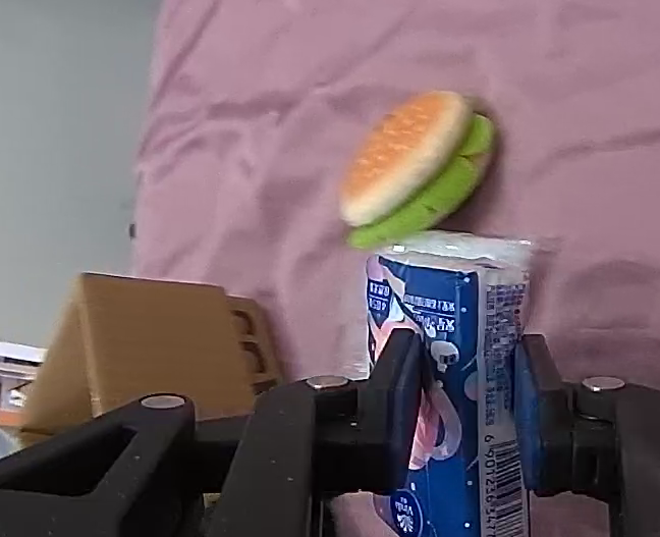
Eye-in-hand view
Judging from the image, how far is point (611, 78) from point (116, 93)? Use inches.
It's about 56.3 inches.

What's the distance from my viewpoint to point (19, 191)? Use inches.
Approximately 53.7 inches.

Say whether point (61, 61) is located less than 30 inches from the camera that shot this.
no

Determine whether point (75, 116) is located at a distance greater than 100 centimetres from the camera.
yes

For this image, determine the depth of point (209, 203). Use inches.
Roughly 17.0 inches.

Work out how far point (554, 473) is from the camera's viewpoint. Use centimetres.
It's roughly 9.6 centimetres from the lens.

